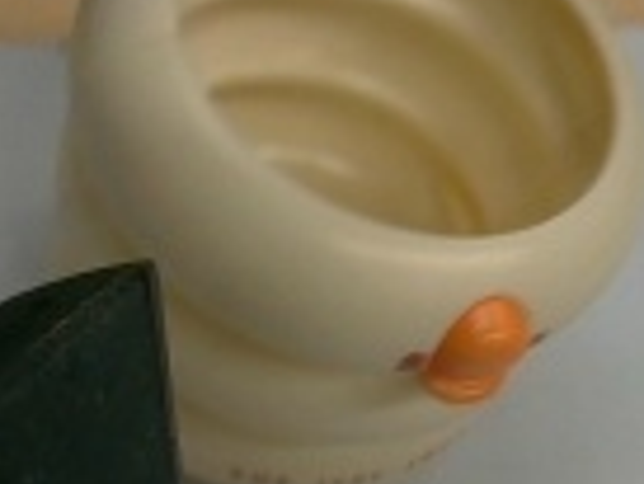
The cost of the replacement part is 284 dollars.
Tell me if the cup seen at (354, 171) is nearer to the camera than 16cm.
no
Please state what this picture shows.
The picture shows a close, slightly blurred view of an open, cream-coloured container with a raised orange detail on its front and a dark, angular object beside it.
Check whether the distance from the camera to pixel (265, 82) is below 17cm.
no
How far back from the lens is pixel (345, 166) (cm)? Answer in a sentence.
The z-distance from the camera to pixel (345, 166) is 22.2cm.
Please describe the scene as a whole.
A rounded, cream-coloured container with a wide opening and a ridged interior fills most of the view, and a glossy orange protrusion stands out on its front. A dark, angular piece enters from the lower left. The background is mostly plain grey, with a tan area along the top.
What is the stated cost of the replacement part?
284 dollars.
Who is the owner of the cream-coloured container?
The photo does not show who owns it, so I cannot tell.
